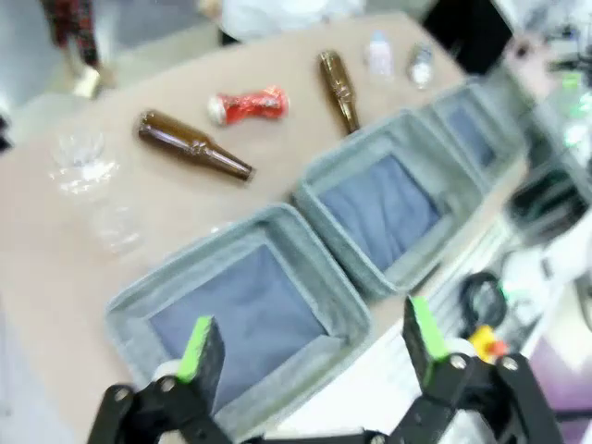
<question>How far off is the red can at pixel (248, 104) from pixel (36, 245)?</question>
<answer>Around 0.400 meters.</answer>
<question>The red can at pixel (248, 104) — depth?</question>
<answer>Around 0.522 meters.</answer>
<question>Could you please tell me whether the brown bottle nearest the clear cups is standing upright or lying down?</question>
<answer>Lying on its side</answer>
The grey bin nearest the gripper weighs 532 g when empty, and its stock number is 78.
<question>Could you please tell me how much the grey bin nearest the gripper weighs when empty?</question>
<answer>The grey bin nearest the gripper weighs 532 g when empty.</answer>
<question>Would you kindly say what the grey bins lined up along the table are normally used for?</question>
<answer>They are normally used for holding, storing or sorting items.</answer>
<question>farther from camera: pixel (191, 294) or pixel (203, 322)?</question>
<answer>Pixel (191, 294).</answer>
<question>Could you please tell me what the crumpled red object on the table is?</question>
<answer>It appears to be a crushed red drink can.</answer>
